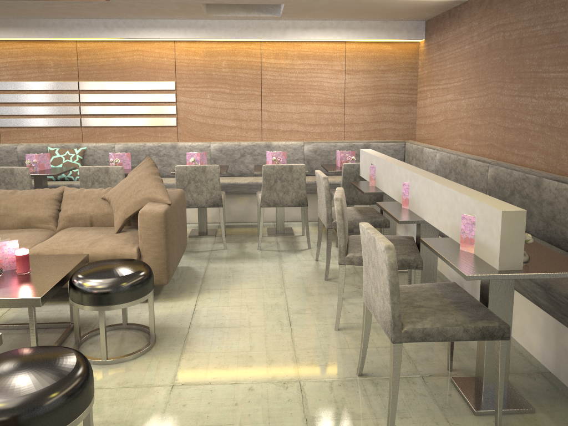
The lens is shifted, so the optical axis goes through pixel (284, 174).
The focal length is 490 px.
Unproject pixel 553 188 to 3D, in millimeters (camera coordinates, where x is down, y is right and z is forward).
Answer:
(80, 1561, 2836)

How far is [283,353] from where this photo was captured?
8.34ft

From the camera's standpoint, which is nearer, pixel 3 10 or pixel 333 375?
pixel 333 375

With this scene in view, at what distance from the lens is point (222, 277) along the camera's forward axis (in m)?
3.67

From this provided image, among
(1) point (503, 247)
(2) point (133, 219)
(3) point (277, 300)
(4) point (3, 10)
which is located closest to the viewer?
(1) point (503, 247)

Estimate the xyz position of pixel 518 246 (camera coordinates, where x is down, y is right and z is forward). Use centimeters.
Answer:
(27, 88, 185)

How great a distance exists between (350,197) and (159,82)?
2622 mm

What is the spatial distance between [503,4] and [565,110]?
1155 millimetres

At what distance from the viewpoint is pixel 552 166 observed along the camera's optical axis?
3.14 meters

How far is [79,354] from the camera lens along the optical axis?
1699 mm

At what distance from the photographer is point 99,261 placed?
8.71 feet

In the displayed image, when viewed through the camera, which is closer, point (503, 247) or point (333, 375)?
point (503, 247)

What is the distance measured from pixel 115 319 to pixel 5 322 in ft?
2.10

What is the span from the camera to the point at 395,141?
18.5 feet

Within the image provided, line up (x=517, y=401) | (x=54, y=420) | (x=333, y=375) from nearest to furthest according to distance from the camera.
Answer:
(x=54, y=420)
(x=517, y=401)
(x=333, y=375)

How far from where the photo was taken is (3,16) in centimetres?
504

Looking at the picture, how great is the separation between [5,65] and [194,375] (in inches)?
181

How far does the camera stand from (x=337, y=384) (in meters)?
2.26

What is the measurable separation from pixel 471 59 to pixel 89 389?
3.91 m

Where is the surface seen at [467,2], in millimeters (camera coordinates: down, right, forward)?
(-1525, 1632, 4351)

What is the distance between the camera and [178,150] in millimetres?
5482

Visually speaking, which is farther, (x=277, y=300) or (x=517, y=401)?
(x=277, y=300)

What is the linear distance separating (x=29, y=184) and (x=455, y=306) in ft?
11.8
